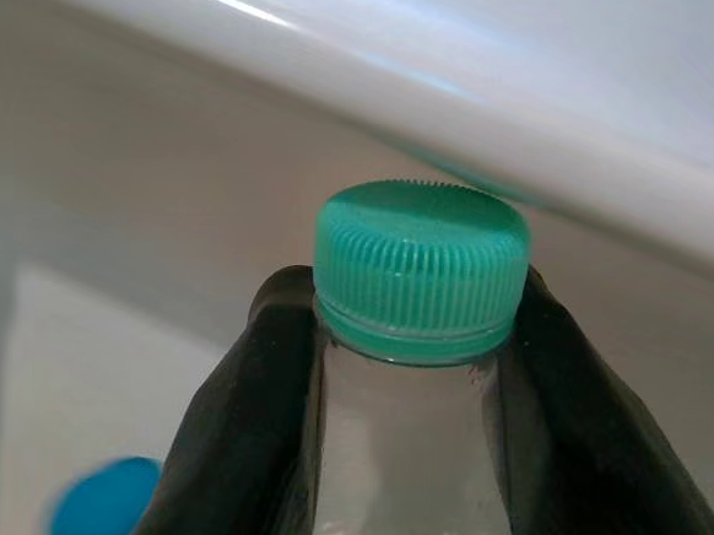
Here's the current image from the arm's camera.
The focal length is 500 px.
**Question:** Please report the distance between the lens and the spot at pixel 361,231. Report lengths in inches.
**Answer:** 2.5

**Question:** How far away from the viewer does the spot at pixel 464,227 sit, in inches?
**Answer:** 2.6

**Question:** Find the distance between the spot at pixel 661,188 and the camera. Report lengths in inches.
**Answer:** 2.4

